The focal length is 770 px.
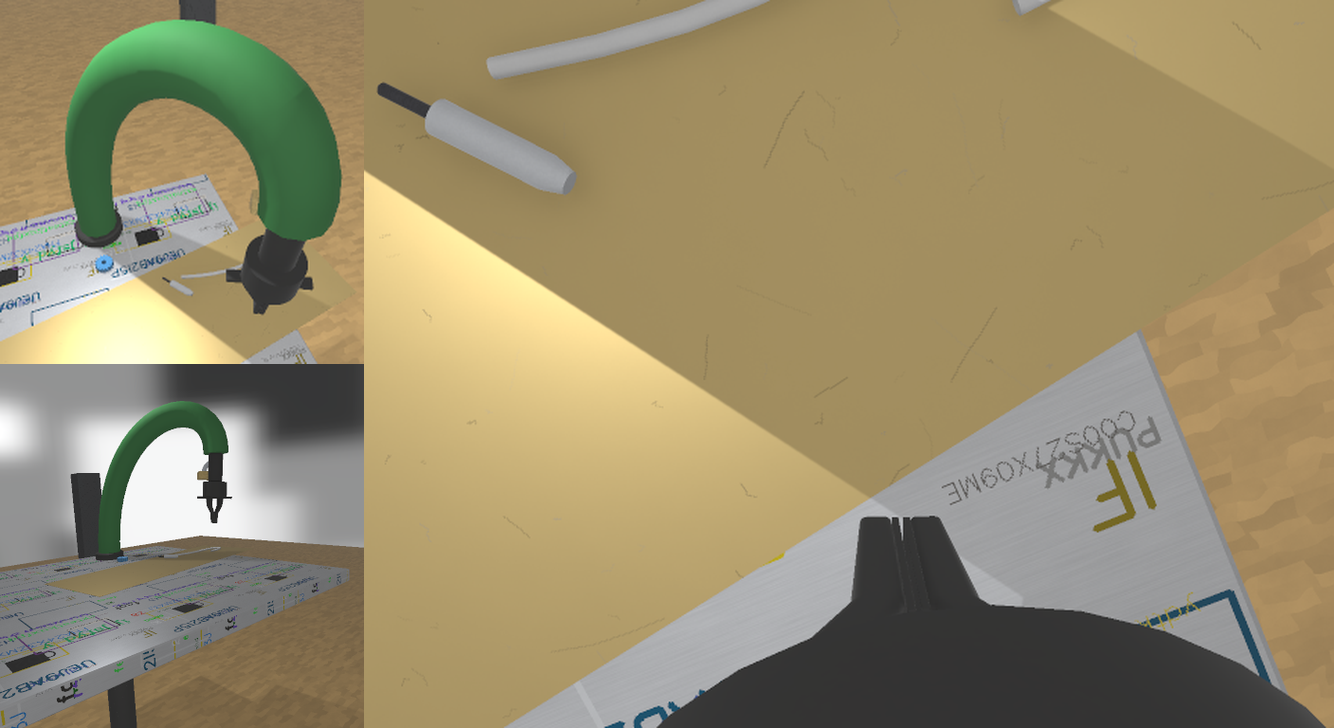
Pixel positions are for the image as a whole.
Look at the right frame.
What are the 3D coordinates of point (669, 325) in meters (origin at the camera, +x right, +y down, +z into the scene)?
(-0.054, -0.012, 0.232)

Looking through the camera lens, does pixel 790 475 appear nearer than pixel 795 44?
No

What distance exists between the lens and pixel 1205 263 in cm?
22.1

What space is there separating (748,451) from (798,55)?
0.118m

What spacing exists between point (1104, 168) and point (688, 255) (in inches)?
4.85

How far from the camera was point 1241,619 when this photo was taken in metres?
0.241

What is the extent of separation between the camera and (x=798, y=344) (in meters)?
0.231

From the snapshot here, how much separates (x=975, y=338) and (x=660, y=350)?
9.6cm

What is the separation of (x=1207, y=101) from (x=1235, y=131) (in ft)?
0.037

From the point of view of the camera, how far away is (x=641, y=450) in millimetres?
240

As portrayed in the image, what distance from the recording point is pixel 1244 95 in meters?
0.213

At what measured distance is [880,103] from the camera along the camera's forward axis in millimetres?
218

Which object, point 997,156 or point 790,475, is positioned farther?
point 790,475

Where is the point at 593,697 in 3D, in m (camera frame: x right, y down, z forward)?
(-0.086, 0.112, 0.257)

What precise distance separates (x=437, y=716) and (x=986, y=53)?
27.7 cm

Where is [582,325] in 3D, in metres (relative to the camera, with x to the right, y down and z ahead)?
(-0.081, -0.011, 0.234)

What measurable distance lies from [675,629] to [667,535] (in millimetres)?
32

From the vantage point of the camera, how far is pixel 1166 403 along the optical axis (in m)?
0.230

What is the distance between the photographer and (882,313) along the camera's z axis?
22.9 cm

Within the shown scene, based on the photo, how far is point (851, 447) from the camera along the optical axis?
236 millimetres
